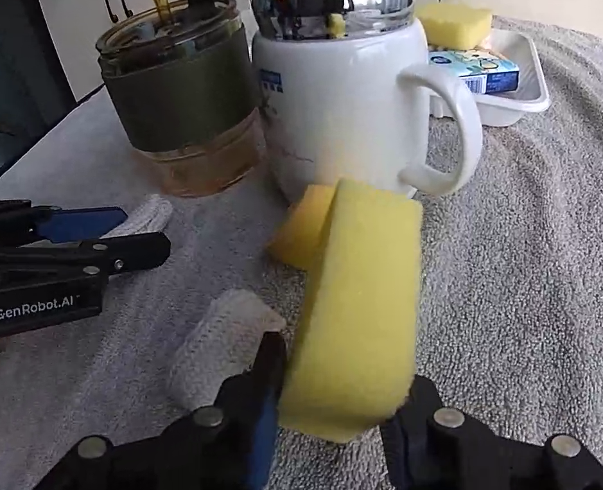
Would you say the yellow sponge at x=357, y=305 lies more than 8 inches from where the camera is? no
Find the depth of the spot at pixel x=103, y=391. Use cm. 15.6 centimeters
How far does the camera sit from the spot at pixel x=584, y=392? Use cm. 11.8 centimeters
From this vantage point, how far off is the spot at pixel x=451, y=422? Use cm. 7.4 centimeters
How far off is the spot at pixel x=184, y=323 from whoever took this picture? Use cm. 17.6 centimeters
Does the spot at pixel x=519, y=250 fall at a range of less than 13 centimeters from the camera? no
